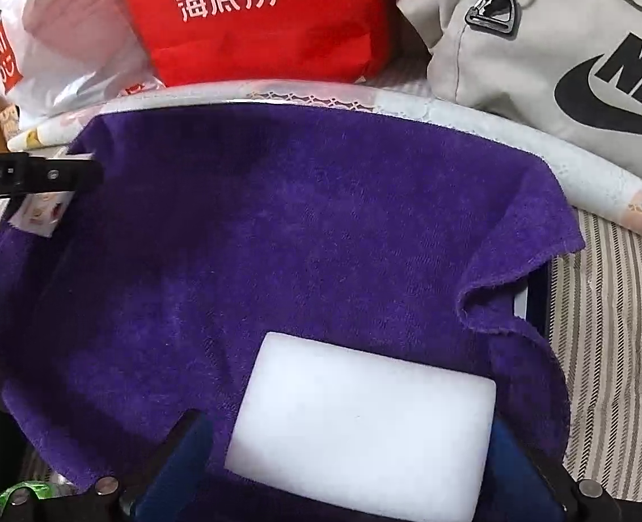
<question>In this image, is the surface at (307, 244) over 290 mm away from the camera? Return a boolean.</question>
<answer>false</answer>
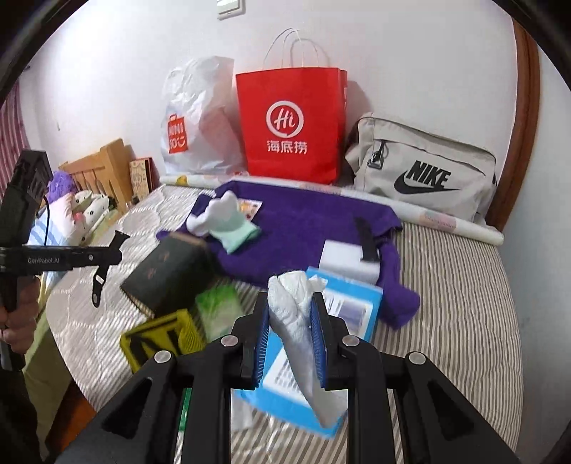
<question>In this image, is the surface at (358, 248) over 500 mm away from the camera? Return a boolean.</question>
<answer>false</answer>
